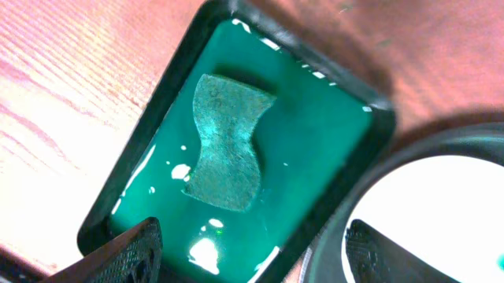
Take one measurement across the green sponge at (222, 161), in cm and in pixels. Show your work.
Real span ≈ 11.4 cm
Edge pixels: (215, 206), (237, 82)
Apparent span = √((237 − 215)² + (206 − 82)²) = 126 px
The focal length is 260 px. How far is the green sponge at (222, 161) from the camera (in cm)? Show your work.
Depth = focal length × real span ÷ apparent span = 260 × 11.4 ÷ 126 = 23.5 cm
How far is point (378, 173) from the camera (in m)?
0.246
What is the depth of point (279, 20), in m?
0.233
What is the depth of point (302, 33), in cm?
23.4
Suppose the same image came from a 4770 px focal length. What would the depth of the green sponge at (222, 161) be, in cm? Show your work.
Depth = focal length × real span ÷ apparent span = 4770 × 11.4 ÷ 126 = 431.6 cm
